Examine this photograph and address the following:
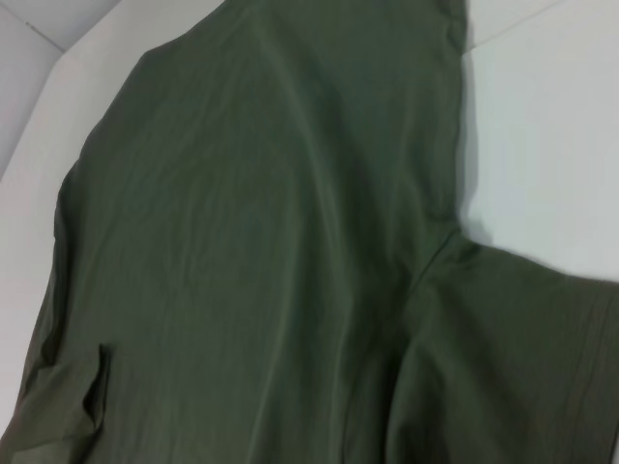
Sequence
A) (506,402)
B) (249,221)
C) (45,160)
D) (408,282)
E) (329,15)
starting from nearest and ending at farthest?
(506,402) < (408,282) < (249,221) < (329,15) < (45,160)

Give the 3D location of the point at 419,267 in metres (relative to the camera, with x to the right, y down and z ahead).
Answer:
(0.053, 0.016, 0.297)

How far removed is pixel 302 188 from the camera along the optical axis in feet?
1.30

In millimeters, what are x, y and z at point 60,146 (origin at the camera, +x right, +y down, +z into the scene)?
(-365, -127, 848)

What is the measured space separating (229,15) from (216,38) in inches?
1.19

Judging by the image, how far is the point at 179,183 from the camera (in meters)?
0.53

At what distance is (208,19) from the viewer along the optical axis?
695 millimetres

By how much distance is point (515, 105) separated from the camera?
31.5cm

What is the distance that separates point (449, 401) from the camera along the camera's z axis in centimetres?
25.6

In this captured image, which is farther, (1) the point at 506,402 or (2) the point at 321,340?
(2) the point at 321,340

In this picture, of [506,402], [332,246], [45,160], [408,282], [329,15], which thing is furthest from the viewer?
[45,160]

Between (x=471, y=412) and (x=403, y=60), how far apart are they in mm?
240

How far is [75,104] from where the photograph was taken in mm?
901

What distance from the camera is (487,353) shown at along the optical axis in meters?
0.26

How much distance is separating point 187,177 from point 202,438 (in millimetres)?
254

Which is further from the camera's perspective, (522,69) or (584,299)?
(522,69)

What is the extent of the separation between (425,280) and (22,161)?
2.779 feet

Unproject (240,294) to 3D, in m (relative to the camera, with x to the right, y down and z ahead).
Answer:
(-0.049, 0.039, 0.386)

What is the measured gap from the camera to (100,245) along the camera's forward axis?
578 millimetres

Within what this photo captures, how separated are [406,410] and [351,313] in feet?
0.20

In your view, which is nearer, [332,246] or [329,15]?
[332,246]

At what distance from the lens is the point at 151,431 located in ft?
1.25

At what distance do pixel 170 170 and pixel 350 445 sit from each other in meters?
0.36
